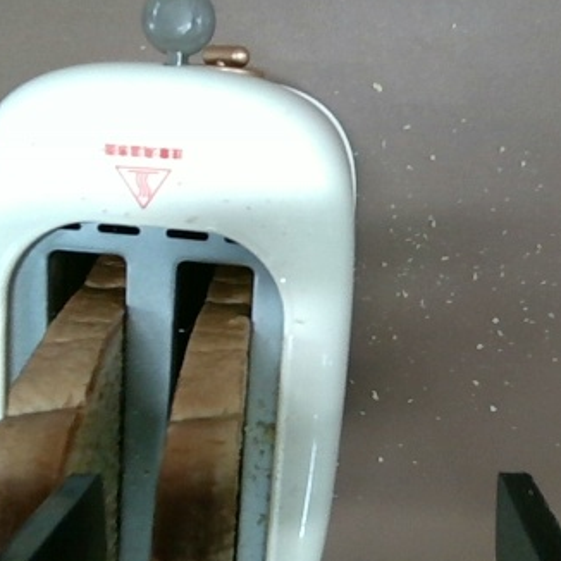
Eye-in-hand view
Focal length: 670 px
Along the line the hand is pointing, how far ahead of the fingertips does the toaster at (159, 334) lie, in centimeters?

5.8 centimeters forward.

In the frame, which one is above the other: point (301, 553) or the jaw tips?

In the frame, the jaw tips are above point (301, 553).

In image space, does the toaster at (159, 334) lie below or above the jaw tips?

In the picture, the toaster at (159, 334) is above the jaw tips.

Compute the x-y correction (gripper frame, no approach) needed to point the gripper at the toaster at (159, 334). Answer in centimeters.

You'd move 5.1 centimeters left and 2.5 centimeters up.

